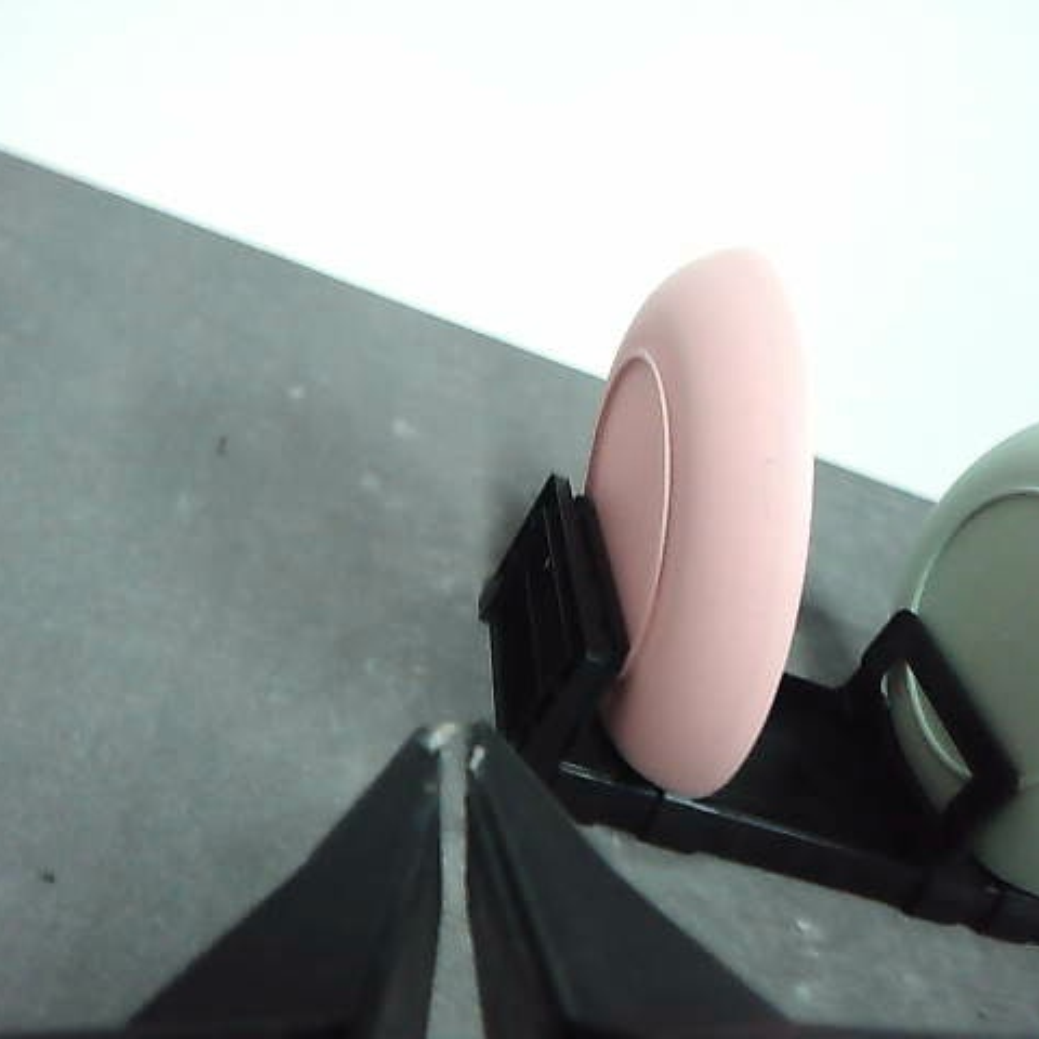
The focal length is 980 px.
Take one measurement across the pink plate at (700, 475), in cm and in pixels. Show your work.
True size ~ 17.7 cm
Edges: (699, 260), (699, 795)
Size in pixels = 795 - 260 = 535 px
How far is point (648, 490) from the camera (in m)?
0.328
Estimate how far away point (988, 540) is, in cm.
42.2
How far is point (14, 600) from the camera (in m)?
0.350
